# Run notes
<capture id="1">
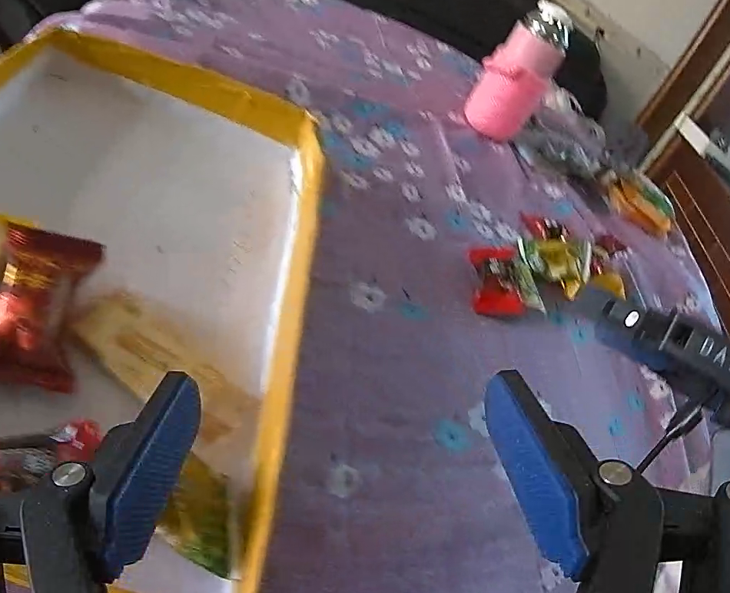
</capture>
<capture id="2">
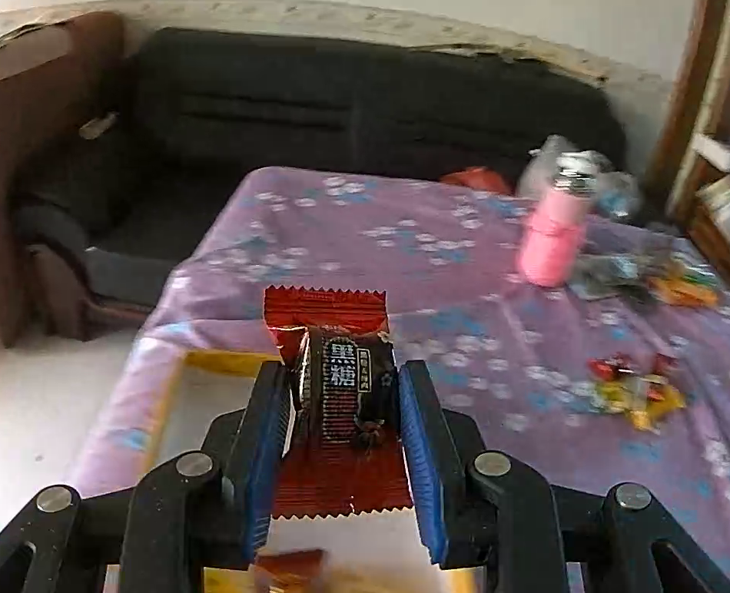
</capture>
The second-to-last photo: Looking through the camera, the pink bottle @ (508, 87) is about 50.6 cm away.
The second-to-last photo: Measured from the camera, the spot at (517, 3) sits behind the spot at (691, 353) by 118.2 cm.
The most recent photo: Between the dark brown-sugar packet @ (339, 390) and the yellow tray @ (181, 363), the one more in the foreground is the dark brown-sugar packet.
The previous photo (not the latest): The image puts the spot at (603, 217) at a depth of 57.3 cm.
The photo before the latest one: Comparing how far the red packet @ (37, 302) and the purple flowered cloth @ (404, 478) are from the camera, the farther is the purple flowered cloth.
